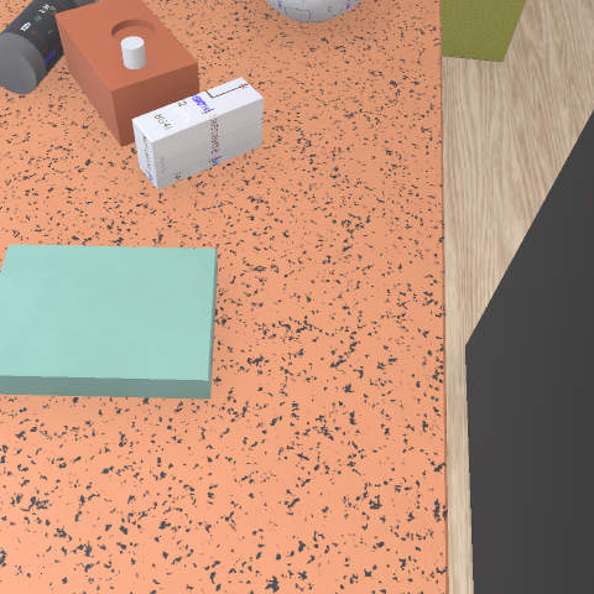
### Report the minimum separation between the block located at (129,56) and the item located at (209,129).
roughly 2.3 cm

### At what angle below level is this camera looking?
roughly 53 deg

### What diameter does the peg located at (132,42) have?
roughly 1.5 cm

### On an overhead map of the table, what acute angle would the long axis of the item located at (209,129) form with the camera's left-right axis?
roughly 36 deg

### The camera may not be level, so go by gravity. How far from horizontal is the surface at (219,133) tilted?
roughly 90 deg

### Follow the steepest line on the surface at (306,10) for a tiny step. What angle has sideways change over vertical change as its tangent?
roughly 35 deg

